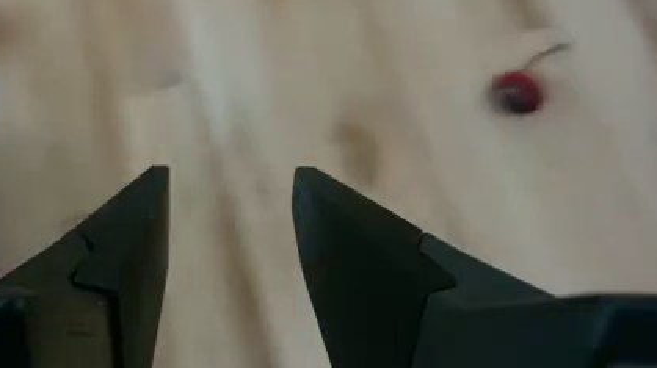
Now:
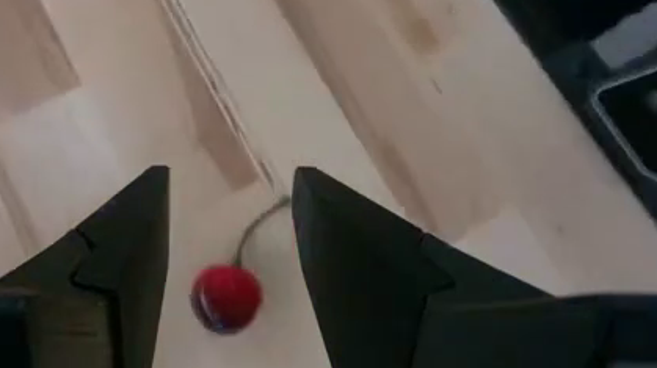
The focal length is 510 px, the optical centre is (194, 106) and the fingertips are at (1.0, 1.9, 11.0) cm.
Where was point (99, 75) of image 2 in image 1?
out of view
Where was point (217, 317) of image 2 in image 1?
[506, 105]
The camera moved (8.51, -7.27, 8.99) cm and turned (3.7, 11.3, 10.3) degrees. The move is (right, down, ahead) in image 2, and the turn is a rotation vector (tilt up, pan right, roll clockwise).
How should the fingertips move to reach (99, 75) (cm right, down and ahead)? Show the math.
Same point in image 1: out of view, so can't triangulate
Estimated depth ≈ 18.0 cm
Right of the camera = (x - centre x) × depth / focal length = (99 - 194) × 18.0 / 510 = -3.4 cm
Down from the camera = (y - centre y) × depth / focal length = (75 - 106) × 18.0 / 510 = -1.1 cm
From the fingertips = (right, down, depth) - fingertips = (-3.4, -1.1, 18.0) - (1.0, 1.9, 11.0) = (-4.4, -3.0, 7.0) cm
Between the fingers? no
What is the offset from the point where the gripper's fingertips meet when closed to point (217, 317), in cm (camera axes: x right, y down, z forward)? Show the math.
Same point in image 1: (506, 105)
Lens distortion: small
Without the rotation = (506, 105) rotated by (-3.7, -11.3, -10.3) degrees = (380, 94)
Parallax in y = 94 - 317 = -223 px
Pixels from centre = 94 - 106 = -12 px
Depth = (focal length × move down - pixels from centre × move ahead) / parallax = (510 × (-7.27) - (-12) × 8.99) / (-223) = (-3707.7 - (-107.88)) / (-223) = -3599.82 / (-223) = 16.1 cm
Right of the camera = (x - centre x) × depth / focal length = (217 - 194) × 16.1 / 510 = 0.7 cm
Down from the camera = (y - centre y) × depth / focal length = (317 - 106) × 16.1 / 510 = 6.7 cm
From the fingertips = (right, down, depth) - fingertips = (0.7, 6.7, 16.1) - (1.0, 1.9, 11.0) = (-0.3, 4.8, 5.1) cm
Between the fingers? no
